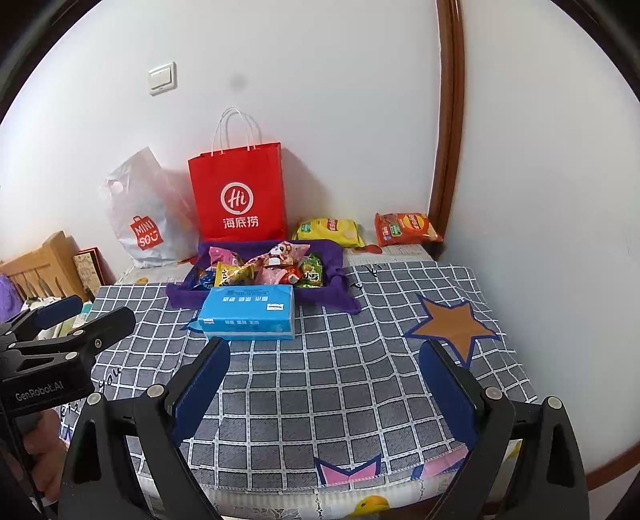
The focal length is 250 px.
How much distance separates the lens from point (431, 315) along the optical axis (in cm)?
43.4

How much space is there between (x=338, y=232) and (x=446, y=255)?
0.372 metres

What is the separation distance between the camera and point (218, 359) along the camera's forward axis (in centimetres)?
9.8

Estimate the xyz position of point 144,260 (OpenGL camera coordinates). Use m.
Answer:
(-0.525, 0.033, -0.571)

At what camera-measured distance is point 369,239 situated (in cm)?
71.1

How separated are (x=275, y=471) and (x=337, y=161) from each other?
69.0cm

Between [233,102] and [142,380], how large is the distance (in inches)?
25.57

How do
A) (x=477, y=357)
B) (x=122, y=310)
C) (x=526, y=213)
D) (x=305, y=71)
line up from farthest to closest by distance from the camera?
(x=305, y=71) → (x=526, y=213) → (x=477, y=357) → (x=122, y=310)

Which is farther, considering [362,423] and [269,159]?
[269,159]

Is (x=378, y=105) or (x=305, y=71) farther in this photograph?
(x=378, y=105)

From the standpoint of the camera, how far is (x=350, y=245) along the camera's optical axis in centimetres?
64.9

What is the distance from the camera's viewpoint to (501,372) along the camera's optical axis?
0.308m

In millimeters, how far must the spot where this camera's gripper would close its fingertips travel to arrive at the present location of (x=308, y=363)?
251

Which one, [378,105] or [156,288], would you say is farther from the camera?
[378,105]

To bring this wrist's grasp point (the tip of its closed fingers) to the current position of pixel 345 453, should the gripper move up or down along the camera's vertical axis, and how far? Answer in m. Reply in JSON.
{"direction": "down", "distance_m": 0.184}

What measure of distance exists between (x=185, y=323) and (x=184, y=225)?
0.956ft

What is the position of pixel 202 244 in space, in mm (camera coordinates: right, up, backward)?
(-327, 73, -594)

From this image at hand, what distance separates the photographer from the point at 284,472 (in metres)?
0.216

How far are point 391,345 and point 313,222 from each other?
0.421 meters

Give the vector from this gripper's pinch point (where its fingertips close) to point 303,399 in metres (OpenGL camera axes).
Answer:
(-0.031, -0.134, -0.170)

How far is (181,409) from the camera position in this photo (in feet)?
0.203

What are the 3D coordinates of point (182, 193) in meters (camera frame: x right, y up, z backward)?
(-0.424, 0.231, -0.613)

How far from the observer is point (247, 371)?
339 mm

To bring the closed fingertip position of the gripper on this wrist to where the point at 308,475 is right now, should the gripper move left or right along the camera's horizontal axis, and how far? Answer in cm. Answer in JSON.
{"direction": "left", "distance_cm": 2.1}

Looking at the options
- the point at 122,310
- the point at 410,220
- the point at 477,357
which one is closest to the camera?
the point at 122,310

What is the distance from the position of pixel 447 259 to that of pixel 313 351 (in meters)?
0.570

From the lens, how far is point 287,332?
0.382 m
